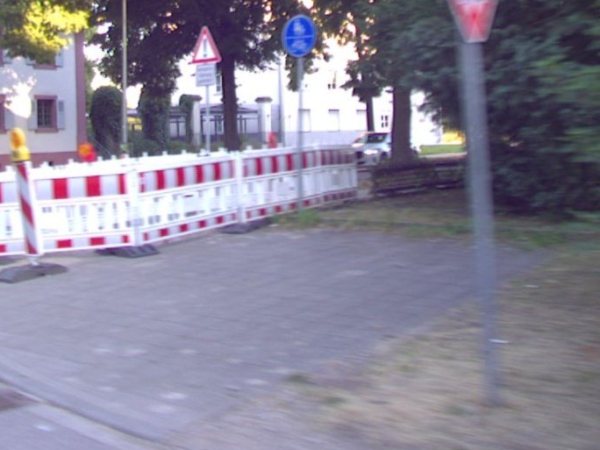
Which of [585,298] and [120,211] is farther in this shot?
[120,211]

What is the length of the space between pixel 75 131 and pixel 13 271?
1321 inches

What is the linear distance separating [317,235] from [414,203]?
4.20m

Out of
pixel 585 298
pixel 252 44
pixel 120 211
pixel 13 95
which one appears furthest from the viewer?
pixel 13 95

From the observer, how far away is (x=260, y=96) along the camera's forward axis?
5734cm

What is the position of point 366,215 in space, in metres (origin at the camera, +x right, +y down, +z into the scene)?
(0.95, -0.16, 12.99)

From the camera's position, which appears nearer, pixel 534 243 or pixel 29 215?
pixel 29 215

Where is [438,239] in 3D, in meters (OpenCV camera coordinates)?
(1.65, 0.16, 10.94)

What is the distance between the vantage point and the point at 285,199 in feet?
52.3

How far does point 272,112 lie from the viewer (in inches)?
2240

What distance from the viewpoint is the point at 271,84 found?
56808 millimetres

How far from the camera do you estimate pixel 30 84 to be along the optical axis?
39.3 meters

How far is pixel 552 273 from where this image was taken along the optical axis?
28.2 feet

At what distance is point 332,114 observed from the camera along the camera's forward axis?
202 feet

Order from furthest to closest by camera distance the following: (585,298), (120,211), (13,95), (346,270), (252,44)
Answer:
(13,95) → (252,44) → (120,211) → (346,270) → (585,298)

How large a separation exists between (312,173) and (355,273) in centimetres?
510

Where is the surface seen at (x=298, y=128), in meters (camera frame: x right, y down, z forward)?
(-0.08, -6.26, 58.14)

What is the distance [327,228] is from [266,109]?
142 feet

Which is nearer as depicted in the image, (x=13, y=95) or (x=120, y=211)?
(x=120, y=211)

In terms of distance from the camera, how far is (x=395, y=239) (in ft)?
36.8

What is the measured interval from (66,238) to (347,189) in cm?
539

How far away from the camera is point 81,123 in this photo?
42.0 metres

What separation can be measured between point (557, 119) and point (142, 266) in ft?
19.0
